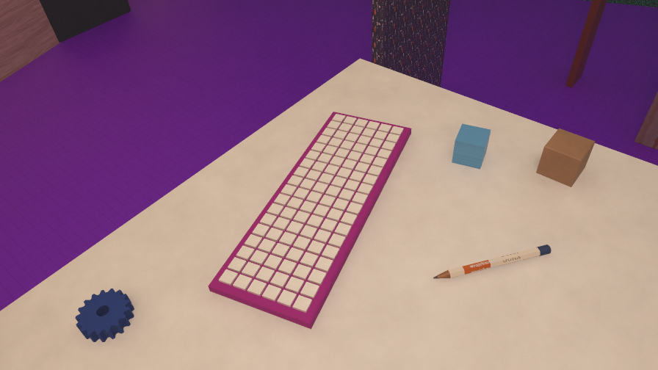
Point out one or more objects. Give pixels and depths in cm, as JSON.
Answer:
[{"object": "pencil", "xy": [495, 262], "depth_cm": 57.3}, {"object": "cube", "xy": [471, 146], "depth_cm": 68.2}, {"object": "gear", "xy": [105, 315], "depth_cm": 54.5}, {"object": "keyboard", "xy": [313, 220], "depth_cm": 62.7}]

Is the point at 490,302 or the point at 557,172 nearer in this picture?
the point at 490,302

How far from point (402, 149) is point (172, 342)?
40.8 cm

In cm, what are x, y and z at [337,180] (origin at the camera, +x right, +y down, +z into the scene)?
(1.1, -0.5, 67.6)

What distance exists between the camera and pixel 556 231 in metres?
0.61

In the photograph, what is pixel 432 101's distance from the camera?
82.5cm

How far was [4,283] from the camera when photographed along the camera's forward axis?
1.66 metres

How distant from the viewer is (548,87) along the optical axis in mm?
2291

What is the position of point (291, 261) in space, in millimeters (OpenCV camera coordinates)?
(-43, 90, 582)

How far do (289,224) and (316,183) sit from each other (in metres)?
0.08

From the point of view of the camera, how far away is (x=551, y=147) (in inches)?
25.71

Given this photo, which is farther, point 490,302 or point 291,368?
point 490,302

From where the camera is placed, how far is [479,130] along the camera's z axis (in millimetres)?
700

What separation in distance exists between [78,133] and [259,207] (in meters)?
1.90

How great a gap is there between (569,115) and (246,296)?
6.501 ft

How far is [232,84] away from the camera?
8.088ft

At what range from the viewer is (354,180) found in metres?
0.68

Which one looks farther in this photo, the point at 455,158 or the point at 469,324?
the point at 455,158
